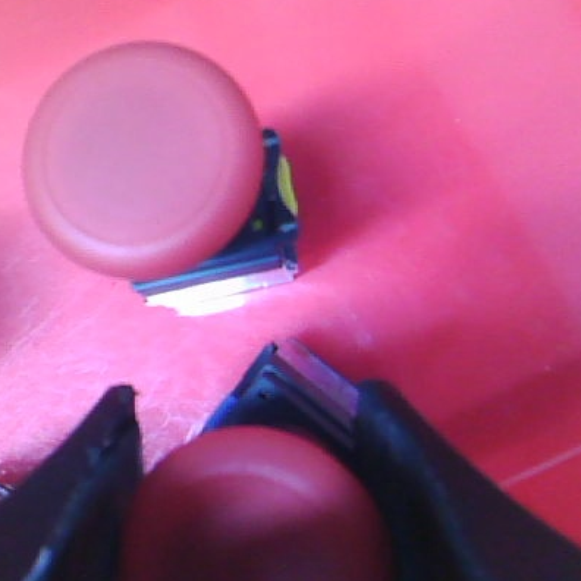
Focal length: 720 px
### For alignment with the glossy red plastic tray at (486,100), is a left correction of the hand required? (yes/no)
no

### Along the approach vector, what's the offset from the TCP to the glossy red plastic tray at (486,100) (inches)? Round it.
4 in

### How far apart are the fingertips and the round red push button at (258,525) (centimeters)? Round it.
3 cm

